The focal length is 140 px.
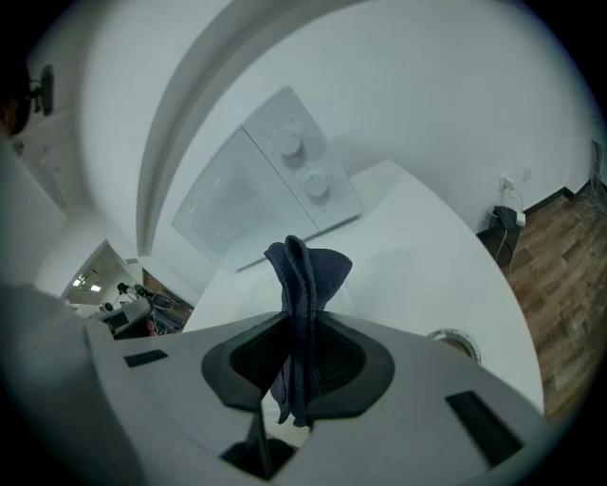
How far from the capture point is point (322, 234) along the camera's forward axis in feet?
1.055

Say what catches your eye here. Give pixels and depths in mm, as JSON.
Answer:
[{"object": "cloth", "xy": [301, 285], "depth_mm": 91}]

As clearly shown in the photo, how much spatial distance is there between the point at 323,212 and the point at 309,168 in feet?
0.284

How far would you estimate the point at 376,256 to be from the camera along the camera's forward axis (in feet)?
0.661

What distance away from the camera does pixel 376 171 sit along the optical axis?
1.263 feet

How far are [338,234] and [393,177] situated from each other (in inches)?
8.46

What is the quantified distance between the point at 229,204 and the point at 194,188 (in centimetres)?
9.2

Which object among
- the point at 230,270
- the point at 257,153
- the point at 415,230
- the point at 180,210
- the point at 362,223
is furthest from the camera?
the point at 230,270

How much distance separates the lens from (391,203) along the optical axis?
0.829ft

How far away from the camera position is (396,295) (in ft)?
0.477

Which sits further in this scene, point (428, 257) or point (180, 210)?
point (180, 210)

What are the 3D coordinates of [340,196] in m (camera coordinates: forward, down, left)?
(0.246, -0.079, -0.069)

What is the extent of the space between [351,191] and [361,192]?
0.450ft

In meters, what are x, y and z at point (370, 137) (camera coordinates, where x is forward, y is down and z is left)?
(0.443, -0.394, -0.258)

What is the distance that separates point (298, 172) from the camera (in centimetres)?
22.6

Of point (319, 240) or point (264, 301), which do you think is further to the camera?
point (319, 240)

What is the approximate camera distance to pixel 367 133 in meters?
0.436

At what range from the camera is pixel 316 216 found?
280 millimetres
